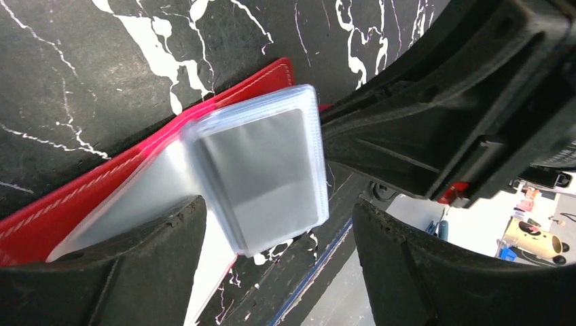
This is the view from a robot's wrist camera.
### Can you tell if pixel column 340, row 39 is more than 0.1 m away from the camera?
yep

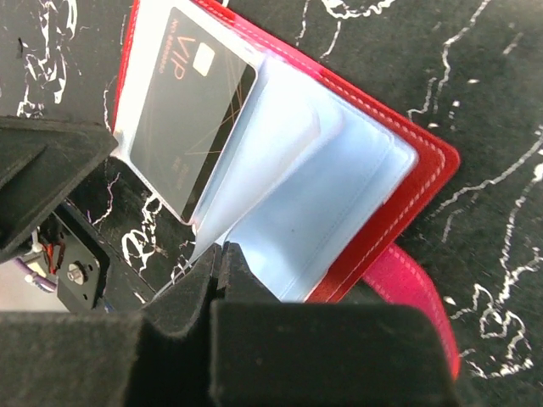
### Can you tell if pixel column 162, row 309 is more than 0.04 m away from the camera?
yep

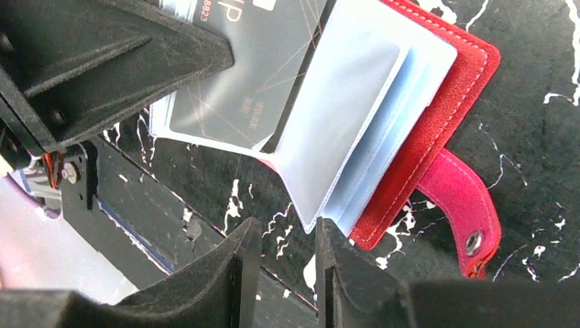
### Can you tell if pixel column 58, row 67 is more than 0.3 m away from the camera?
nope

